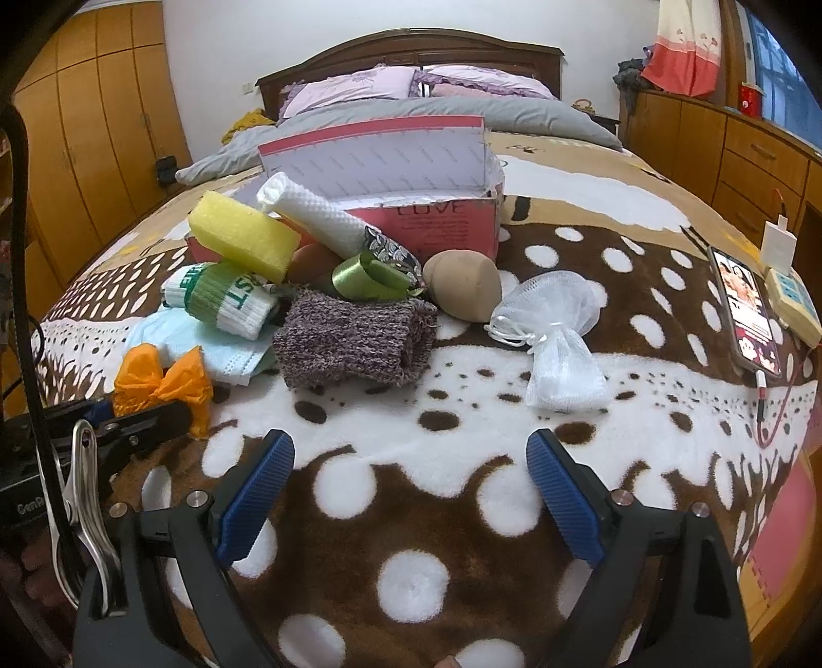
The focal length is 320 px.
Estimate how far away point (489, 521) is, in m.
0.101
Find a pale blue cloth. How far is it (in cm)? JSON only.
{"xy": [232, 358], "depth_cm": 15.5}
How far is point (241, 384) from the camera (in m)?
0.156
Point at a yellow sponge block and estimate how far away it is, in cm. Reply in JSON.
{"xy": [235, 230], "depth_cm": 14.2}
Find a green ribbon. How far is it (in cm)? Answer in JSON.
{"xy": [360, 279], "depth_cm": 15.2}
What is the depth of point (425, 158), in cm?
30.5
